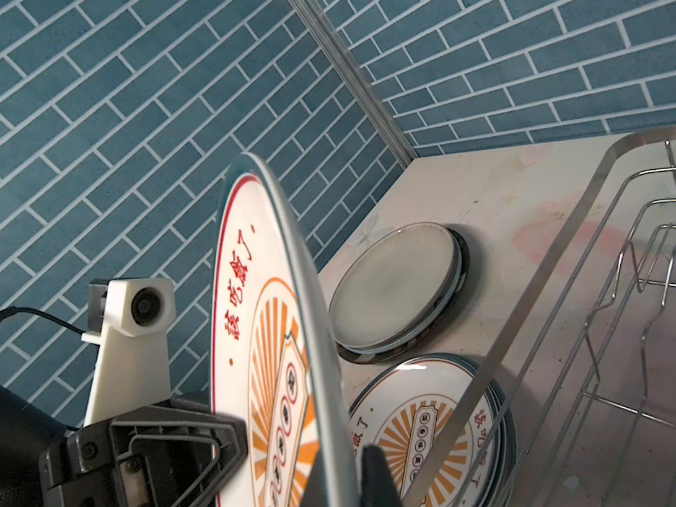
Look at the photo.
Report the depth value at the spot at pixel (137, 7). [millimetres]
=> 691
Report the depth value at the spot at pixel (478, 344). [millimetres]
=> 460
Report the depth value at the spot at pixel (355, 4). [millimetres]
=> 739
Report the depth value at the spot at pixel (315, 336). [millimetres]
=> 81
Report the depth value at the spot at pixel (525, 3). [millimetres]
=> 530
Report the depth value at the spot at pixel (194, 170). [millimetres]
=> 761
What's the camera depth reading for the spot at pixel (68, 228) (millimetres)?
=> 680
